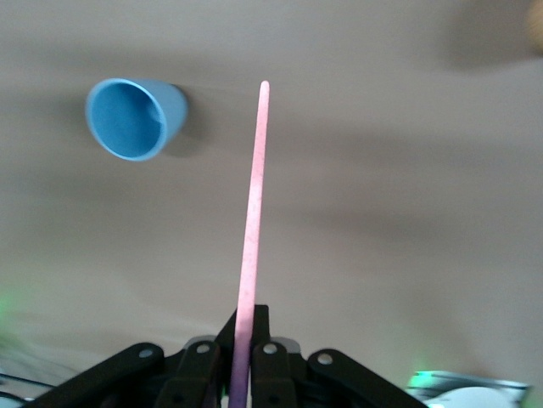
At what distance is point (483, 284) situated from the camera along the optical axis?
489 millimetres

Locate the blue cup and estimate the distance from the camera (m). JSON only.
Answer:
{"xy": [135, 117], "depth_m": 0.384}

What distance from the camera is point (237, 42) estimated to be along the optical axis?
376 mm

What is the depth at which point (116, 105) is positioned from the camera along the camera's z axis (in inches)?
13.75

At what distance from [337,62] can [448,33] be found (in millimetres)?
121

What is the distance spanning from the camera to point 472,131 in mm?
395

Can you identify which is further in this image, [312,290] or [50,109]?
[312,290]

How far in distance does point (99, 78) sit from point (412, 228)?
0.458 metres

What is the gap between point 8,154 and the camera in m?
0.465

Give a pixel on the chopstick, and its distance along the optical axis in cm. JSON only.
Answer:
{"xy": [251, 229], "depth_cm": 16.2}

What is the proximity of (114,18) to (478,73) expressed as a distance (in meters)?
0.421

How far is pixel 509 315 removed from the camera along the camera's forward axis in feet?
1.675

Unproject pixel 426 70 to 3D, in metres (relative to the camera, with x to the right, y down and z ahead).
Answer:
(0.174, -0.153, 0.371)

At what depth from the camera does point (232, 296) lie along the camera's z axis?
54.3 centimetres

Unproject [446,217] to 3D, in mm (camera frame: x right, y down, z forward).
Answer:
(237, 16, 447)

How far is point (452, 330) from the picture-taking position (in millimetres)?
533

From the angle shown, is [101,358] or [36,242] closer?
[36,242]

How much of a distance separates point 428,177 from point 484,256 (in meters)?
0.157
